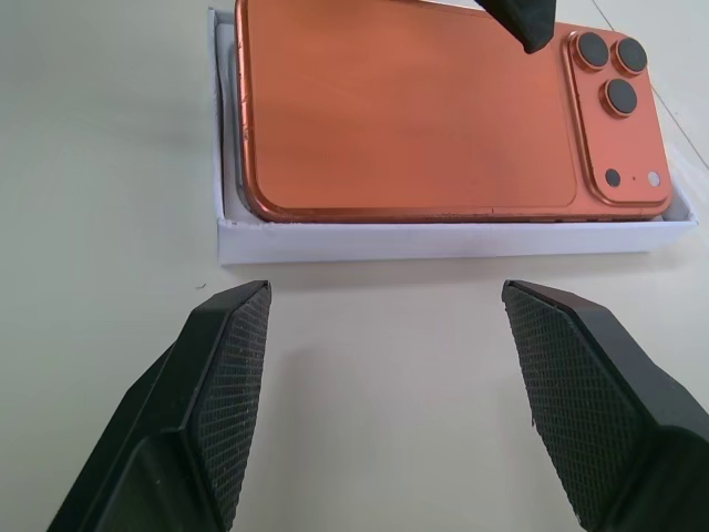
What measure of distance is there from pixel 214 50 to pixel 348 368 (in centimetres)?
11.3

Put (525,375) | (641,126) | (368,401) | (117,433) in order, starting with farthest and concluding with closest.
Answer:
(641,126) > (368,401) > (525,375) > (117,433)

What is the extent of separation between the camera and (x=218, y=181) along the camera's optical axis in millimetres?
124

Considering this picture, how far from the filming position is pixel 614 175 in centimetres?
16.5

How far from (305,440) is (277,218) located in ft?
0.197

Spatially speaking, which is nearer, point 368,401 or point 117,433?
point 117,433

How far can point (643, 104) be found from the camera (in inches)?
7.06

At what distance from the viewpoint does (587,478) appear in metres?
0.067

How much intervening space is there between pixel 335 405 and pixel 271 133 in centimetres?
7.9

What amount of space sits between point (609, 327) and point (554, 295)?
0.54 inches

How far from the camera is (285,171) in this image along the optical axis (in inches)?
4.85

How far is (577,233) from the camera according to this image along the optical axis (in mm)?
163

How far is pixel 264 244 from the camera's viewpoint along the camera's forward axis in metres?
0.129

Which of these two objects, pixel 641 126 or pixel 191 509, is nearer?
pixel 191 509

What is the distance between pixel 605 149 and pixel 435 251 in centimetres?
8.0

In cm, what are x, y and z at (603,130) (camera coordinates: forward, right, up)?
(16.8, 9.9, 5.3)

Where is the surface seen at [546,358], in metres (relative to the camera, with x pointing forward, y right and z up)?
(0.081, 0.037, -0.017)

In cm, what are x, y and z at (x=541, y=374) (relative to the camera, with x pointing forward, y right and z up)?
(8.3, 3.7, -2.1)

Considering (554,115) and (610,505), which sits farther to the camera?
(554,115)

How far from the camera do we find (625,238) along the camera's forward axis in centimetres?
17.7

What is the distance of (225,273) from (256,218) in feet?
0.081

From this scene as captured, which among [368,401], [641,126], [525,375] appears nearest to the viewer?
[525,375]

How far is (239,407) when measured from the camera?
7.4 cm
